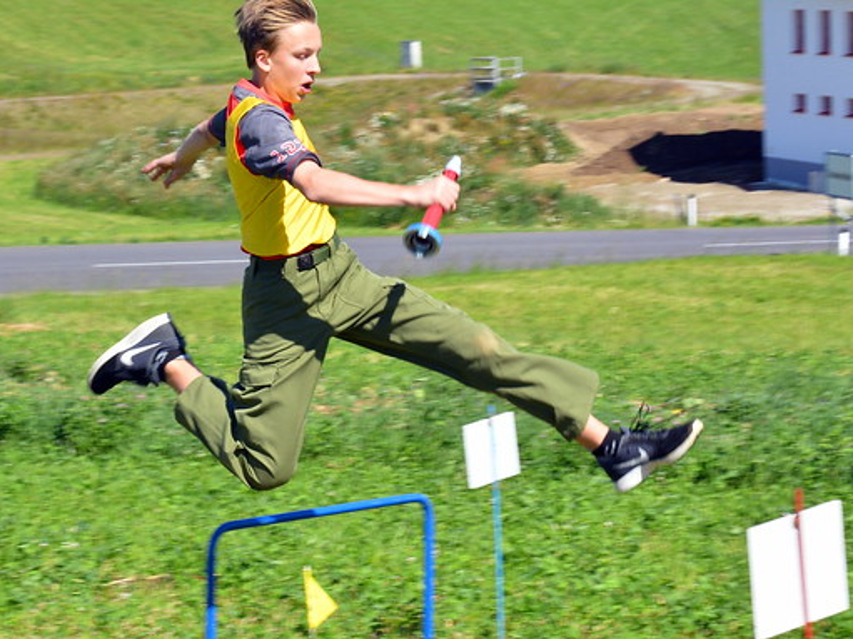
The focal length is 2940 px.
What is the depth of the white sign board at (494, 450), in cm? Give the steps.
Opposite edges: (488, 417), (495, 483)
Actual span ≈ 28.5 cm
Apparent span = √((495 - 488)² + (483 - 417)²) = 66 px
Depth = focal length × actual span / apparent span = 2940 × 28.5 / 66 = 1269.5 cm
